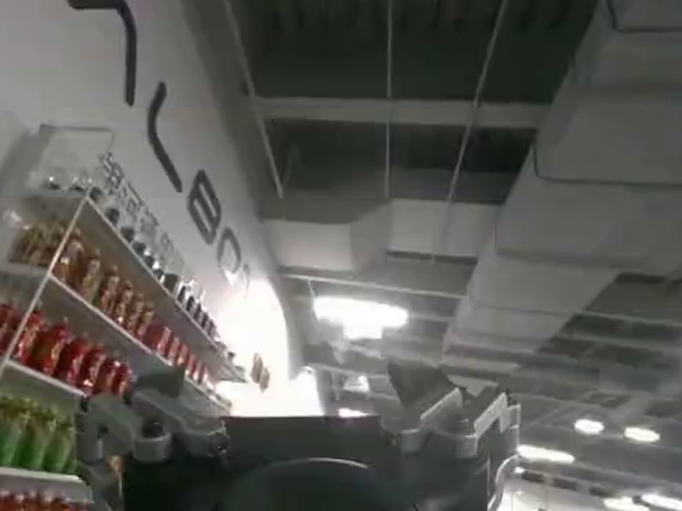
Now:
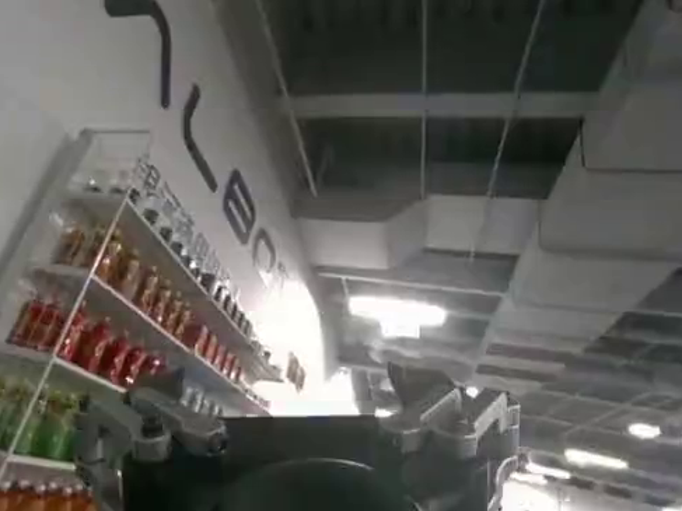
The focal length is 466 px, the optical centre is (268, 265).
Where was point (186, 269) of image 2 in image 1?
[149, 270]
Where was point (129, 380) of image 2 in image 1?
[87, 382]
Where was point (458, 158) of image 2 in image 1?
[421, 164]
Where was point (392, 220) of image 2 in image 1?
[357, 222]
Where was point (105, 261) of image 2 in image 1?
[64, 260]
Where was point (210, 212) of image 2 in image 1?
[175, 211]
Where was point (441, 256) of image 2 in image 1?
[404, 259]
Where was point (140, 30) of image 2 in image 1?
[104, 26]
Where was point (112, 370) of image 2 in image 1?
[69, 372]
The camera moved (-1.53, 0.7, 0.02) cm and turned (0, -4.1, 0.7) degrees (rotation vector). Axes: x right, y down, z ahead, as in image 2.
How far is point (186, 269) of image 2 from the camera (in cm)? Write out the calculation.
Match in image 1: (149, 270)
Lens distortion: small
With the camera's turn undone = (149, 270) rotated by (0, 4.1, -0.7) degrees = (184, 271)
Shift in x = 184 - 186 = -2 px, too small to triangulate
Depth ~ 225.7 cm
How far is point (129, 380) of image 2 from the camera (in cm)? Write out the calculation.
Match in image 1: (87, 382)
Lens distortion: small
With the camera's turn undone = (87, 382) rotated by (0, 4.1, -0.7) degrees = (126, 381)
Shift in x = 126 - 129 = -3 px, too small to triangulate
Depth ~ 216.3 cm
